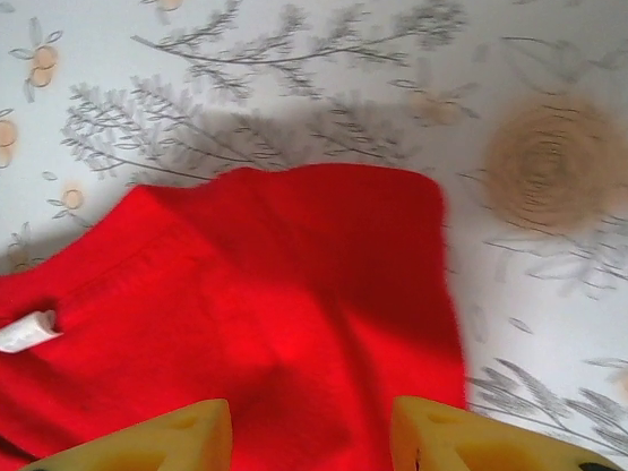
How far apart are the jaw tips and the white tag at (32, 330)? Tell me briefly. Something like 0.114 m.
State the distance between the gripper fingertips and the red cloth at (285, 294). Tell me briefly. 0.046 m away.
